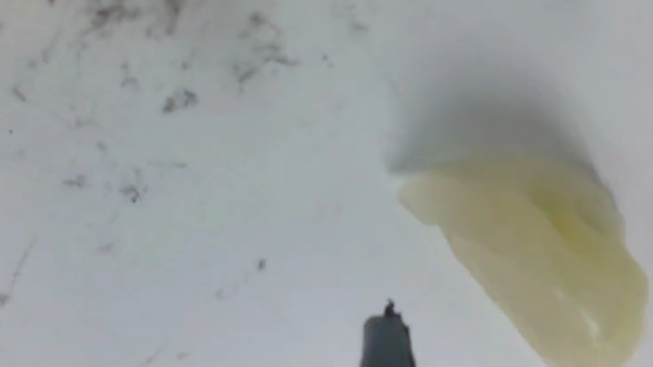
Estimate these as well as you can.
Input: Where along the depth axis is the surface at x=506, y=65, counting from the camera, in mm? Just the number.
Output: 161
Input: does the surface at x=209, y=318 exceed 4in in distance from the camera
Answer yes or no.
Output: Yes
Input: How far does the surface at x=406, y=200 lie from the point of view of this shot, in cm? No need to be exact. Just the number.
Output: 16
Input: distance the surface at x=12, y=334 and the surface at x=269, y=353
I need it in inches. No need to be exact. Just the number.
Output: 2
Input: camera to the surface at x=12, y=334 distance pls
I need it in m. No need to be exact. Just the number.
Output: 0.16
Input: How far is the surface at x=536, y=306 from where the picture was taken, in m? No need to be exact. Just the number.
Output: 0.16
